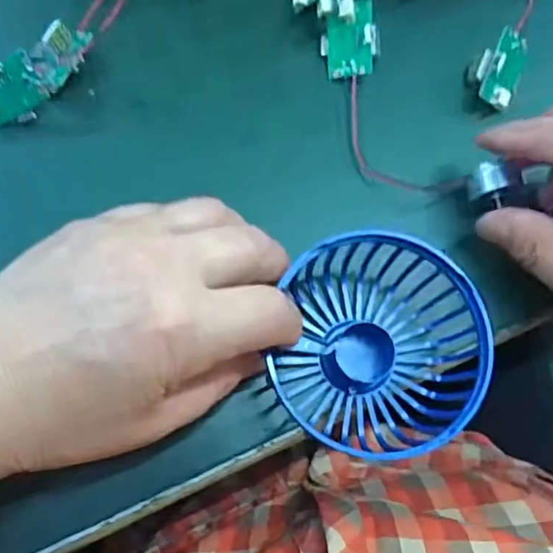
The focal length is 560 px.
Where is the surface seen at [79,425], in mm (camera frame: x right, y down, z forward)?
(-63, 48, 168)

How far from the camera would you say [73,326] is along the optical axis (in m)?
0.167

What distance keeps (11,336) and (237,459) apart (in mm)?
107

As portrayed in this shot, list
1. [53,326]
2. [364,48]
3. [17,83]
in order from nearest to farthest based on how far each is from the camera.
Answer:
[53,326], [17,83], [364,48]

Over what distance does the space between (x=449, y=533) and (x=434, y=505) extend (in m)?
0.034

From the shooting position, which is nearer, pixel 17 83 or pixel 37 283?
pixel 37 283

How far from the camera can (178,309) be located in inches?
6.65

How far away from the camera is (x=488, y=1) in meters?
0.316

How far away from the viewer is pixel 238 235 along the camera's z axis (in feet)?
0.654

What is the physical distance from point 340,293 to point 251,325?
0.266 feet

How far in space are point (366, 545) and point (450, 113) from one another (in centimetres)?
22.1

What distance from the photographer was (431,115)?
312 mm

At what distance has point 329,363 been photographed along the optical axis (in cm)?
24.3

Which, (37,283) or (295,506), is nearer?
(37,283)

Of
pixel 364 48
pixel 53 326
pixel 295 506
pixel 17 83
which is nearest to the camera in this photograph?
pixel 53 326

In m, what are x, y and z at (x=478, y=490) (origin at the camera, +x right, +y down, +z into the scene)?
(0.110, 0.118, 0.295)

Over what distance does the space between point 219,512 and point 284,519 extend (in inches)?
2.07

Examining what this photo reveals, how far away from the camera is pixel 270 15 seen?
0.978 feet

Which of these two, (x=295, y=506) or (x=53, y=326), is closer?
(x=53, y=326)

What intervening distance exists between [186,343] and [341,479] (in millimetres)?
213

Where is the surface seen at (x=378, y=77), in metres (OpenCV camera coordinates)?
(0.051, -0.097, 0.316)

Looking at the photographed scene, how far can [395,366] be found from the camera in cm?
24.7

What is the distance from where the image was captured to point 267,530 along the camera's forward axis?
301mm
